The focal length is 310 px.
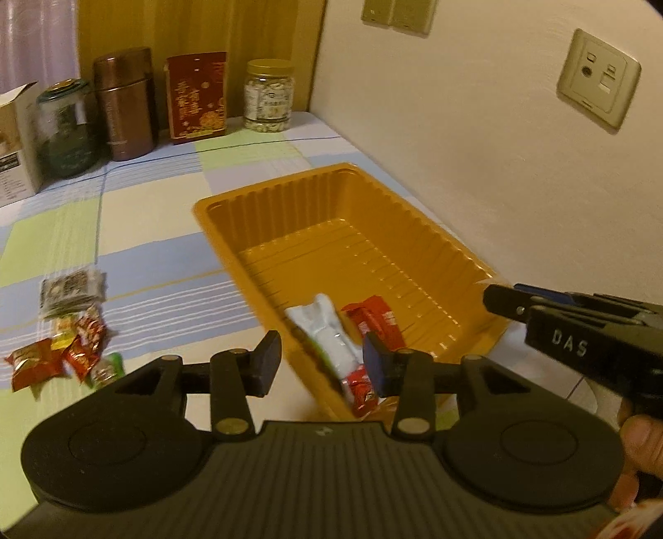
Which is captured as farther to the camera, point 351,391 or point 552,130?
point 552,130

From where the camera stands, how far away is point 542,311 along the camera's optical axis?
0.402 feet

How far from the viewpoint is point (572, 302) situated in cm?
14.9

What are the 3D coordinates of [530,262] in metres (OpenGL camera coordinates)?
(0.260, 0.000, -0.324)

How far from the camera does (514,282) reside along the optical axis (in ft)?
1.16

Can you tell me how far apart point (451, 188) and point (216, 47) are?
19.95 inches

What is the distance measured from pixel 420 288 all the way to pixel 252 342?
7.45 inches

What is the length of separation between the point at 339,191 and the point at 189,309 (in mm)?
228

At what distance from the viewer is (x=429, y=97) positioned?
0.39m

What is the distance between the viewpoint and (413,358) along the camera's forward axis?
96mm

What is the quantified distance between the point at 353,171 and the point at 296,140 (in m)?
0.24

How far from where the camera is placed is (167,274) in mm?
300

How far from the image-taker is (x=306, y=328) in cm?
25.7

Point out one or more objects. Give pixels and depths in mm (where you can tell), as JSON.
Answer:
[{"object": "red box", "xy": [198, 96], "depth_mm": 456}, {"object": "brown canister", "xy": [125, 103], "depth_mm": 386}, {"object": "nut jar", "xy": [269, 94], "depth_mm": 512}, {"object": "dark glass jar", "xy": [69, 129]}, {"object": "orange tray", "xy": [291, 199], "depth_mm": 345}, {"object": "white packet", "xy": [327, 332], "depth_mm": 252}]

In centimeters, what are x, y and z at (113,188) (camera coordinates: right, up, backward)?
(-32.5, 11.5, -39.4)

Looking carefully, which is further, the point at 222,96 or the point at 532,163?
the point at 222,96

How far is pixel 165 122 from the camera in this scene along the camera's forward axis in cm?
50.3

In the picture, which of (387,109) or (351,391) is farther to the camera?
(387,109)
